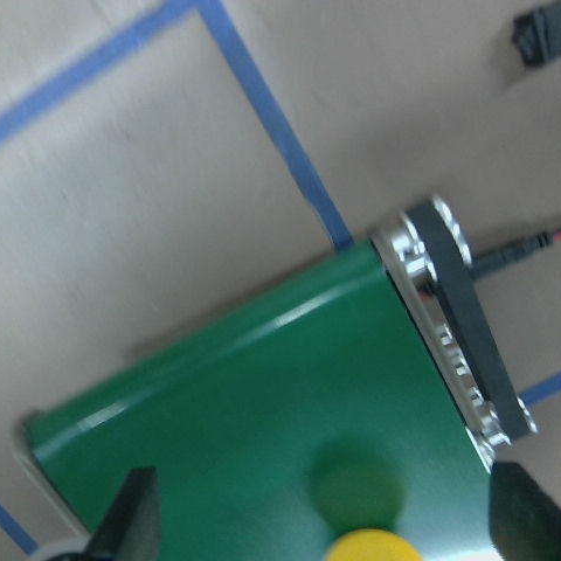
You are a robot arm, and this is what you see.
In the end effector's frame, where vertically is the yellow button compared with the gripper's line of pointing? I'd say 5.4 centimeters down.
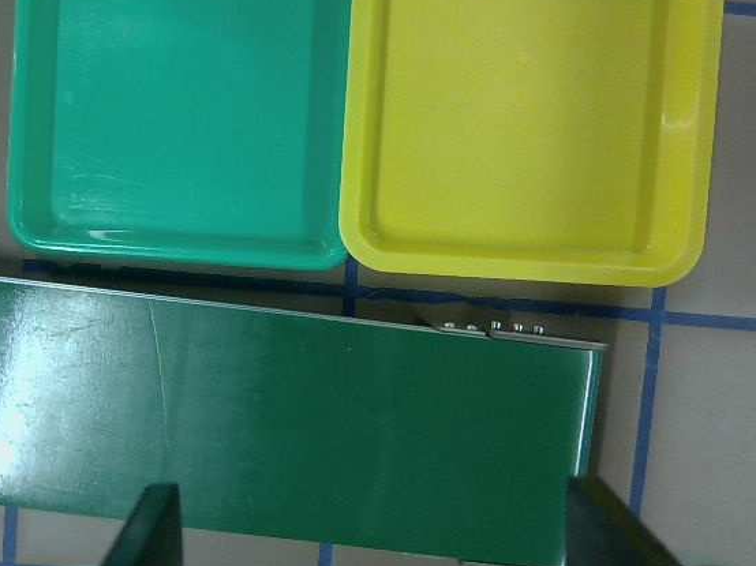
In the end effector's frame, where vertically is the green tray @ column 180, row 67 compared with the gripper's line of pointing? I'd say 17.8 centimeters up.
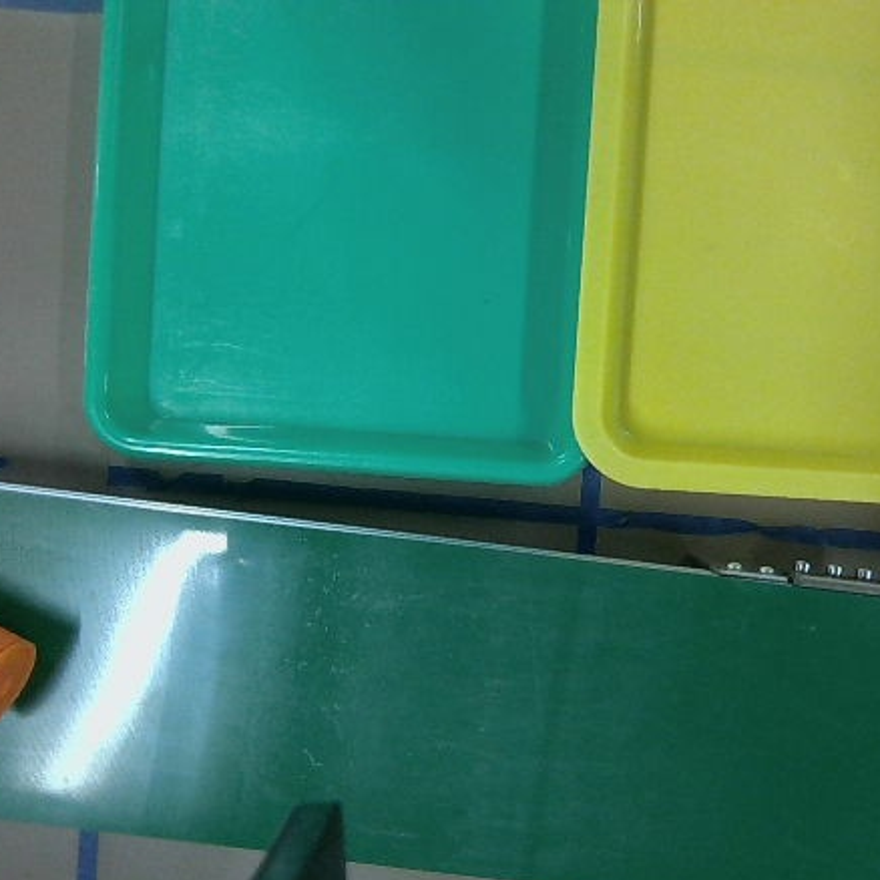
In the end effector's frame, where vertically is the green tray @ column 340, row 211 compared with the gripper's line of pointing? I'd say 16.7 centimeters up.
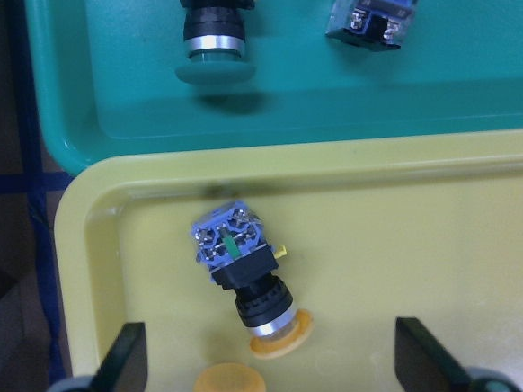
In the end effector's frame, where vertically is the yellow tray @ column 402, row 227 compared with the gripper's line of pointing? I'd say 1.9 centimeters up.
